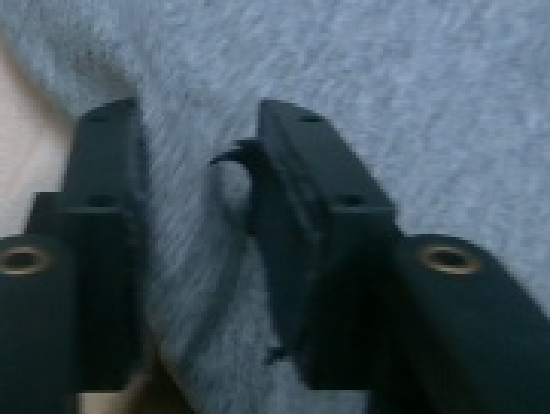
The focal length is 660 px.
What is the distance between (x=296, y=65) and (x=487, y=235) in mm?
40

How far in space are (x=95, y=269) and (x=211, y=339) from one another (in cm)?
2.6

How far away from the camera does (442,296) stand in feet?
0.234

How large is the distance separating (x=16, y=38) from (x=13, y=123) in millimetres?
15

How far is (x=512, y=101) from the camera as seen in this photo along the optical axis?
120 mm

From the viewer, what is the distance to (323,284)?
8.0cm

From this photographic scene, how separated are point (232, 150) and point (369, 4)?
0.042m

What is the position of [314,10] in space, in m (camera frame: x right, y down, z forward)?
(0.007, -0.035, 0.119)

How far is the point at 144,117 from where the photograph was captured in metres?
0.100

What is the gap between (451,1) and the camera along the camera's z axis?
0.128 metres

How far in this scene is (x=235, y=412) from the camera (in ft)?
0.300

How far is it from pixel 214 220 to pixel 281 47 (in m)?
0.034

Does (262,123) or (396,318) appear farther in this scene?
(262,123)

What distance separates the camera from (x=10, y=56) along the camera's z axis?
106 mm

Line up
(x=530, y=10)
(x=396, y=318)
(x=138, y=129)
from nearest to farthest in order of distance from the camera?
(x=396, y=318)
(x=138, y=129)
(x=530, y=10)

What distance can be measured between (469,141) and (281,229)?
0.042m

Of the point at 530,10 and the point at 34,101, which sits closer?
the point at 34,101

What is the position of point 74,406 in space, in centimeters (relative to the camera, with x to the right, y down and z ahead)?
(-1.7, 1.7, 5.6)

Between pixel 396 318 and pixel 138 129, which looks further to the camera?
pixel 138 129

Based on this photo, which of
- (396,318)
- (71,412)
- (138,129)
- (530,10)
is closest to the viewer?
(71,412)

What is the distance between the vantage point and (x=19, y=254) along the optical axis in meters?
0.068

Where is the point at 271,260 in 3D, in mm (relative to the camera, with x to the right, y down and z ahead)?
(-1, 7, 93)

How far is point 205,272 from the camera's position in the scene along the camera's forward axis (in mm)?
95
